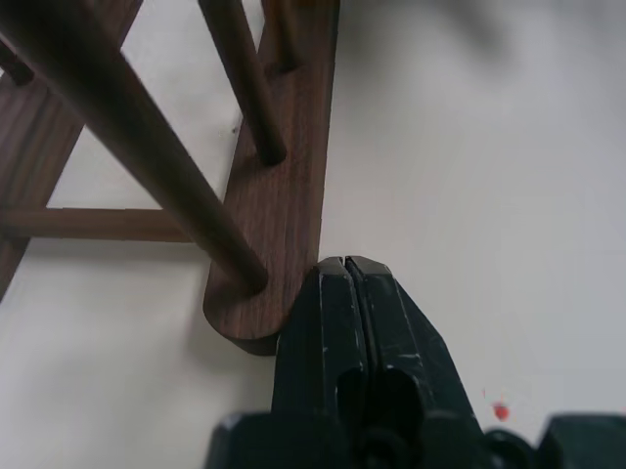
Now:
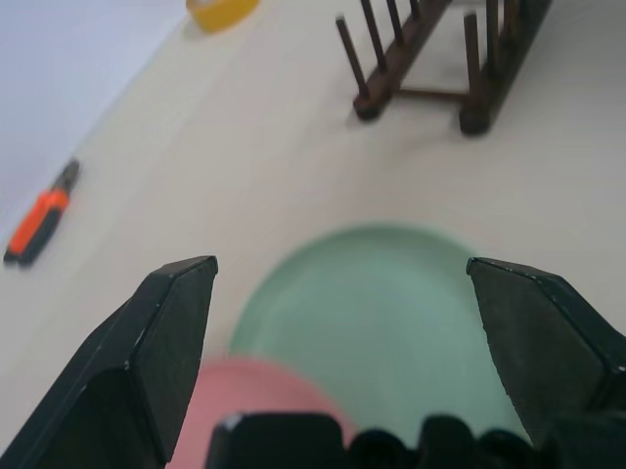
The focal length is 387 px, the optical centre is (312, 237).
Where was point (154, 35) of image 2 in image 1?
out of view
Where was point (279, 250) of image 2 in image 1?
out of view
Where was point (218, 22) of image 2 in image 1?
out of view
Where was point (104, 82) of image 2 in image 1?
out of view
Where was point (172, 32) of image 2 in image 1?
out of view
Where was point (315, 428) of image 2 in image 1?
on the gripper
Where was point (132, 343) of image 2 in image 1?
on the gripper
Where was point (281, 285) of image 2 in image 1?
out of view
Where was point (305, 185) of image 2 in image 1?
out of view
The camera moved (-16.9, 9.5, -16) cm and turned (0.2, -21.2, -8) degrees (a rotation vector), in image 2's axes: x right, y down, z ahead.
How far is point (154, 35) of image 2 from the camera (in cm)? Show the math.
Same point in image 1: out of view, so can't triangulate
Estimated depth ≈ 59.2 cm
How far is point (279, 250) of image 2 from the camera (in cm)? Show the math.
Same point in image 1: out of view, so can't triangulate
Estimated depth ≈ 29.8 cm
